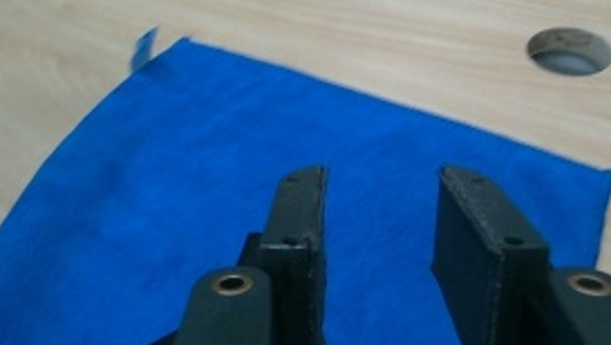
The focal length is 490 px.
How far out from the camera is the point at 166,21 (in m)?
0.39

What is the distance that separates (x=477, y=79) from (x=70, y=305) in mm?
245

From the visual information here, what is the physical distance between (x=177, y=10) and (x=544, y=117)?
11.27 inches

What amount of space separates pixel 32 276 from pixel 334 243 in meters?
0.14

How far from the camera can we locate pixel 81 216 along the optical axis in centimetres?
26.1

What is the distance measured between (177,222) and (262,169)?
51 mm

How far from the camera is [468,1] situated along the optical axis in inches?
13.29

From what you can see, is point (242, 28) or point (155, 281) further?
point (242, 28)

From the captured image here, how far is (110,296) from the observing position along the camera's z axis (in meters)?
0.23

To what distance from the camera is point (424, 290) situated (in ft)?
0.66

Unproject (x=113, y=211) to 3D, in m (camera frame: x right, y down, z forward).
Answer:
(-0.099, 0.020, 0.259)

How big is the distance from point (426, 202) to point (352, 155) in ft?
0.16

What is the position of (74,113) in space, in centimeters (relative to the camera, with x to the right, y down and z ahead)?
(-14.8, -3.8, 32.5)

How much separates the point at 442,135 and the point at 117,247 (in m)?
0.17

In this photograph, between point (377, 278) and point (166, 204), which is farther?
point (166, 204)

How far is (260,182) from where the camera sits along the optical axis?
0.26 metres

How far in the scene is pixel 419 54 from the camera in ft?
1.00

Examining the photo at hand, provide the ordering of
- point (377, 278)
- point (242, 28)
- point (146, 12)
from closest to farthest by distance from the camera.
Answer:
point (377, 278) → point (242, 28) → point (146, 12)

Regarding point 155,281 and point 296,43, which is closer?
point 155,281

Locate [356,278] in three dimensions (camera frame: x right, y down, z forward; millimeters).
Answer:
(23, 46, 210)

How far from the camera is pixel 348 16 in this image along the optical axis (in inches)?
13.73

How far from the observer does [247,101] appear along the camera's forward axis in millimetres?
302

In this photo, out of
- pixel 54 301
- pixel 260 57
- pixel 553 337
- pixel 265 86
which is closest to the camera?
pixel 553 337
